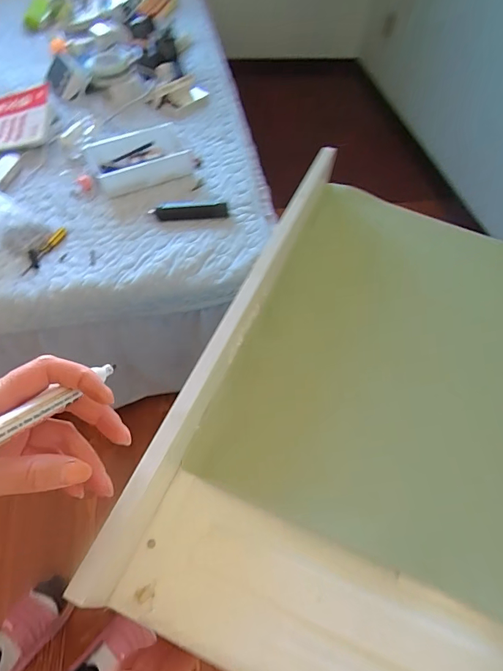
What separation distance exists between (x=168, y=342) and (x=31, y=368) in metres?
0.596

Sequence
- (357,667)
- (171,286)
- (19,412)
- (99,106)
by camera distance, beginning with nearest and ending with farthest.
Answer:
1. (19,412)
2. (357,667)
3. (171,286)
4. (99,106)

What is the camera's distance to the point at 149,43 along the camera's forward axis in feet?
3.797

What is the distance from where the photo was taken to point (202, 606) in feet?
0.841

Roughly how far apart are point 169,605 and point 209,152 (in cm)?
100.7

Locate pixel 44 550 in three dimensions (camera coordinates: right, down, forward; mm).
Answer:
(-440, 459, 848)

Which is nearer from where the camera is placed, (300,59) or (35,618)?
(35,618)

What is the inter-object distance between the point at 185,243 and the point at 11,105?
690 millimetres

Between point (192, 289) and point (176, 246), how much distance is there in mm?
108

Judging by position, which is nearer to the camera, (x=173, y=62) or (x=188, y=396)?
(x=188, y=396)

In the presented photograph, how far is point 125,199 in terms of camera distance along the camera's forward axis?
2.929 ft

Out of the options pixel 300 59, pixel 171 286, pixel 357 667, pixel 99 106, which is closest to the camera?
pixel 357 667

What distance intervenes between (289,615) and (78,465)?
0.544ft

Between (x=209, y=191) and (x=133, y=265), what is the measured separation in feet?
0.877

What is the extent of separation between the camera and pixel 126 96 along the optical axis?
1.168 meters

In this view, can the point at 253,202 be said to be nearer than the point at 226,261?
No

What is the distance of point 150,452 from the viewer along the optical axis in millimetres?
259

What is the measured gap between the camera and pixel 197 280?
2.556ft

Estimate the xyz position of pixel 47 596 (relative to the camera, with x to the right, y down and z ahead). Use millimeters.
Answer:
(-415, 529, 808)

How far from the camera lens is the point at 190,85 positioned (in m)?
1.170

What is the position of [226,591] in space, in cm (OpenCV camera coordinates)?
(-1.7, 16.9, 26.2)

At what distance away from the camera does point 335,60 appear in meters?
2.193

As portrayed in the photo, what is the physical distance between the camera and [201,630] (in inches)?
9.78
